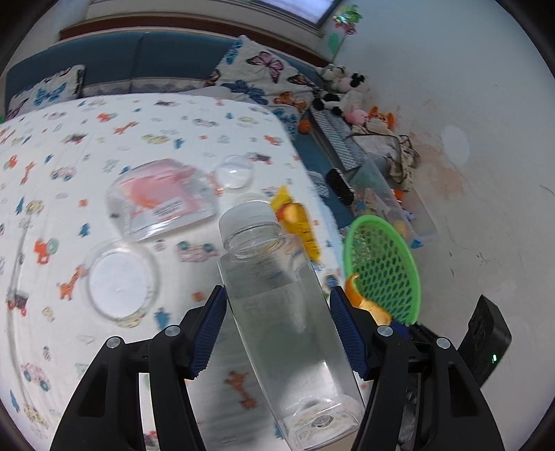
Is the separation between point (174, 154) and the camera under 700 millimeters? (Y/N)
Y
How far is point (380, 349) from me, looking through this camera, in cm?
around 6.8 centimeters
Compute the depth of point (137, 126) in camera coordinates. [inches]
around 11.5 inches
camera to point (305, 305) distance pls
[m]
around 0.110 meters
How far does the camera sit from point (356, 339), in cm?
around 7.7 centimeters
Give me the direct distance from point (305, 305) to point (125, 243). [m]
around 0.219 meters
